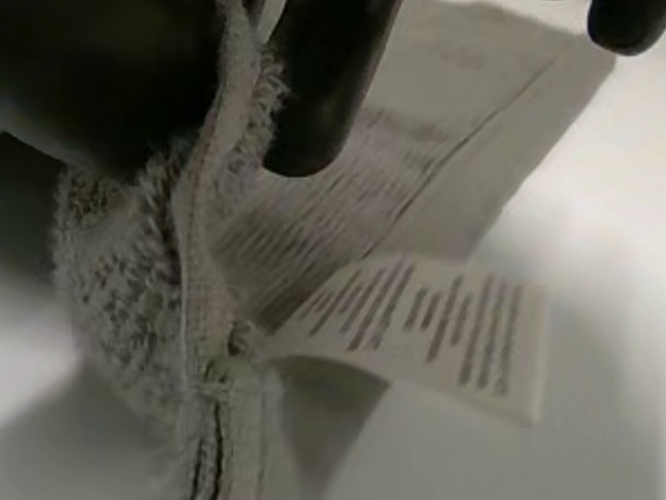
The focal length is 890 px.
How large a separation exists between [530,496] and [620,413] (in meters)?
0.038

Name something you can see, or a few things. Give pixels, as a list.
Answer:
- white printed care label (433, 335)

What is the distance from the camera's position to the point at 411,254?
22.8 cm

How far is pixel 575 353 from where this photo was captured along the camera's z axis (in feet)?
0.688

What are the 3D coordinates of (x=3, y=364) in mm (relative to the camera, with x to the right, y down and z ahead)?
(-63, 22, 165)

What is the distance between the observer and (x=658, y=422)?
0.642ft

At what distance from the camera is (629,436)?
0.190 metres

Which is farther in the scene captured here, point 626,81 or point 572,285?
point 626,81

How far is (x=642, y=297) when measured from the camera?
0.239 m

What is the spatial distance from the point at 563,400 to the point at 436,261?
0.050 m

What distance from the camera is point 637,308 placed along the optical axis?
23.4 centimetres

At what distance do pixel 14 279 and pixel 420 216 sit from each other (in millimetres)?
111

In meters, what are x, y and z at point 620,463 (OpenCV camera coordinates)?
(0.058, 0.043, 0.181)

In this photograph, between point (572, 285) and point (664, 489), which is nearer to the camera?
point (664, 489)

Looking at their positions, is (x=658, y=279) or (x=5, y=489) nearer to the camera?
(x=5, y=489)

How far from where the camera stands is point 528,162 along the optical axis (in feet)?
0.967

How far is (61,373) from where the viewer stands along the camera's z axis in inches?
6.53

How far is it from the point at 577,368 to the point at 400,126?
10.8 cm
